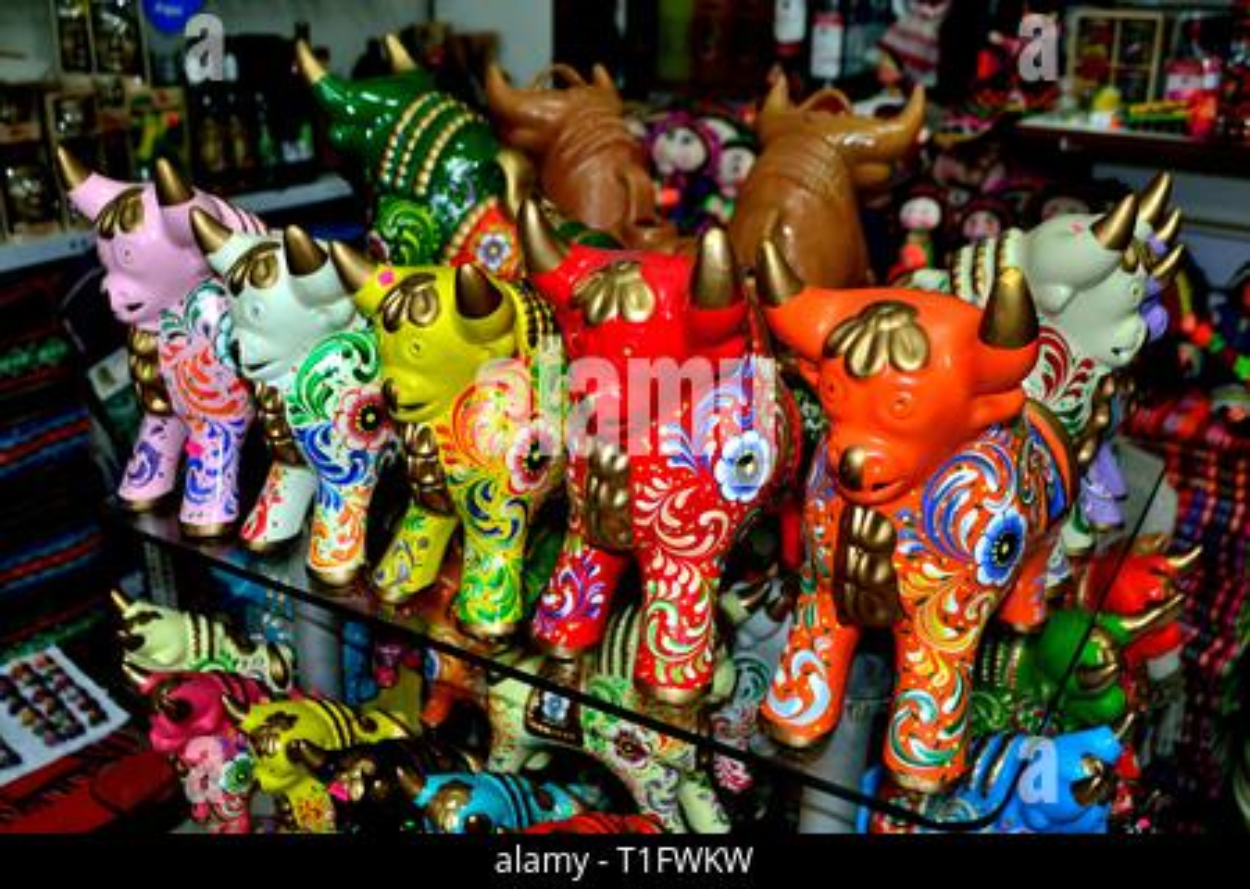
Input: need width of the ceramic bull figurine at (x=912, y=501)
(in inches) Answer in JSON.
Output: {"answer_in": 4.5}
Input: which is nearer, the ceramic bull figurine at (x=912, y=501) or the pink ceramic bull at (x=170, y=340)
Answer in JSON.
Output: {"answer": "ceramic bull figurine"}
